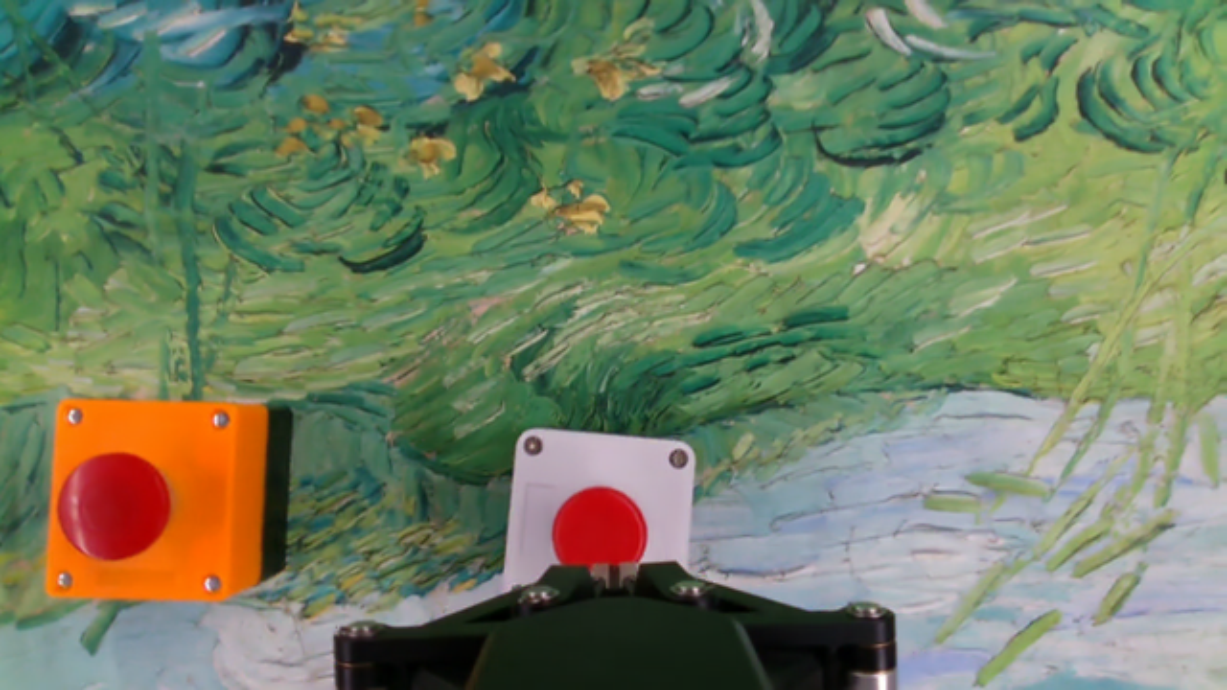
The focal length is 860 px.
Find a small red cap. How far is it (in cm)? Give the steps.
Location: (599, 522)
Endpoints: (553, 526), (647, 526)
Span in pixels = 647 - 553 = 94 px
Physical span ≈ 3.4 cm
Distance from the camera = focal length × physical span / span in pixels = 860 × 3.4 / 94 = 31.1 cm
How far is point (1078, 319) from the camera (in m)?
0.419
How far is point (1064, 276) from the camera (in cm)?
42.0
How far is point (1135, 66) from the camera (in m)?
0.427
